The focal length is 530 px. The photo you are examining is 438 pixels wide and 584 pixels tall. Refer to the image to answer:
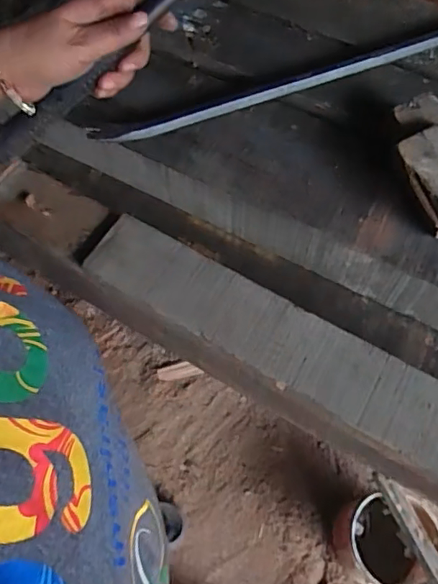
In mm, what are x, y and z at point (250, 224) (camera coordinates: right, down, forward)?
(35, -75, 581)

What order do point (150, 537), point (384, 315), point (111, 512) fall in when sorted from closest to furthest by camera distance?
point (111, 512)
point (150, 537)
point (384, 315)

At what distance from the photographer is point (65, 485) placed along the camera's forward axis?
0.894 ft

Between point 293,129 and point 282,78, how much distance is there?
0.062 meters

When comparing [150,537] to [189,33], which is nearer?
[150,537]

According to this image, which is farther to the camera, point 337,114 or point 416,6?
point 416,6

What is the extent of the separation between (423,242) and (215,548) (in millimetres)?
921

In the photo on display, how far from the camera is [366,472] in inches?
48.94

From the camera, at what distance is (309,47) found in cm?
62.3

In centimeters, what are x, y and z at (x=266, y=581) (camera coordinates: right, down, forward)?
(9.8, 59.9, 117.6)

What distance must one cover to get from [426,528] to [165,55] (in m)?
0.979

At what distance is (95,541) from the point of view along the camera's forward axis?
27.6 cm

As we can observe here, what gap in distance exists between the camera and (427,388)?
0.484 m

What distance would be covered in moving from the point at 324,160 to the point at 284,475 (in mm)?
887

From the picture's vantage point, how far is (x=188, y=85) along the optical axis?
608mm

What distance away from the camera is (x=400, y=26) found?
2.062 ft

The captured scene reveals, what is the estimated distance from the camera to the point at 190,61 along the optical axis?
2.056 feet

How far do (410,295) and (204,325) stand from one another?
207mm

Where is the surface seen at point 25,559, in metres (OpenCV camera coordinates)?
(-0.082, 0.113, 0.238)

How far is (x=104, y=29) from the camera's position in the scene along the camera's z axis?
1.256 feet

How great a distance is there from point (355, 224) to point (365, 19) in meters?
0.300

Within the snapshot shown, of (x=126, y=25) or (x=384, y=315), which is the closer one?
(x=126, y=25)

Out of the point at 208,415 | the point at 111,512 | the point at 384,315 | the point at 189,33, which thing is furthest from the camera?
the point at 208,415
